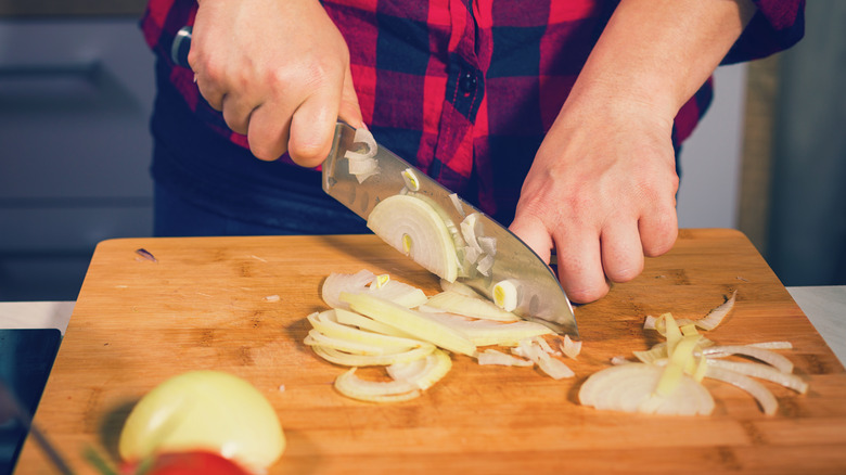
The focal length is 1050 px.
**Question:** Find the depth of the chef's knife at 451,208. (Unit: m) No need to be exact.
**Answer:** I'd say 0.65m.

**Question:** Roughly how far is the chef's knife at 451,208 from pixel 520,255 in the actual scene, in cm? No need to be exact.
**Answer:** It's about 5cm.

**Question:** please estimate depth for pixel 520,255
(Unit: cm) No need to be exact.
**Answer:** About 62cm.

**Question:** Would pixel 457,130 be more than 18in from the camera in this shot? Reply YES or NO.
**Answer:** YES

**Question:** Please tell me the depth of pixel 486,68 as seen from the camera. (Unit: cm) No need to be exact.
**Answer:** About 68cm.

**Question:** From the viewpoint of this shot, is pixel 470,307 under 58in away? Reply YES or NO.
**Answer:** YES

